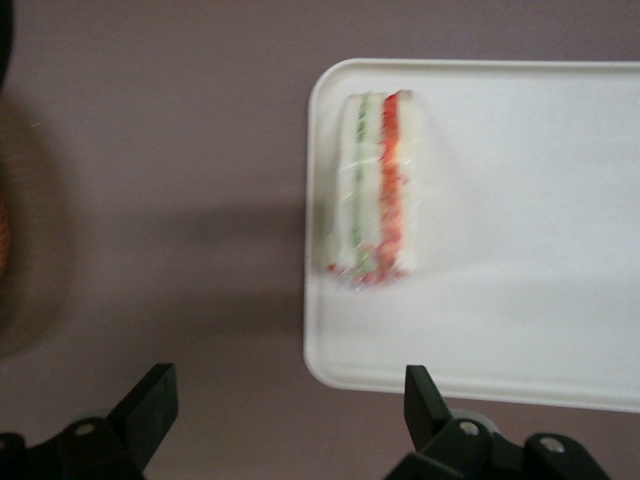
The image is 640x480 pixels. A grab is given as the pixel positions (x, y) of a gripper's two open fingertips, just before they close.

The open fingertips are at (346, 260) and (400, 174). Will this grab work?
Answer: No

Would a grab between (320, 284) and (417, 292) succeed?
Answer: No

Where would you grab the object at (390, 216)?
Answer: [[321, 185], [424, 187]]

